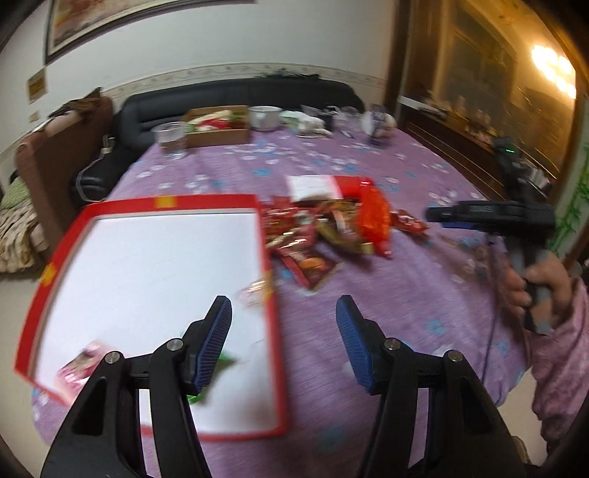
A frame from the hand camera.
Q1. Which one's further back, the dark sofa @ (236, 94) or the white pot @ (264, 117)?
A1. The dark sofa

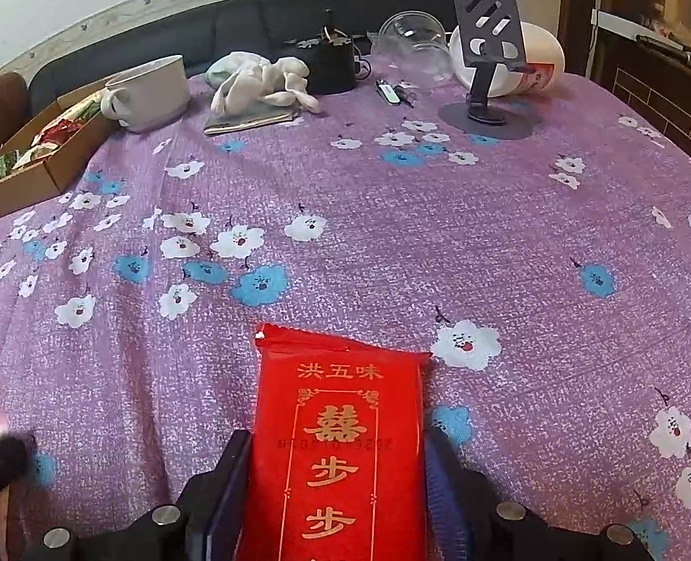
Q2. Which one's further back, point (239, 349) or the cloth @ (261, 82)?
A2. The cloth @ (261, 82)

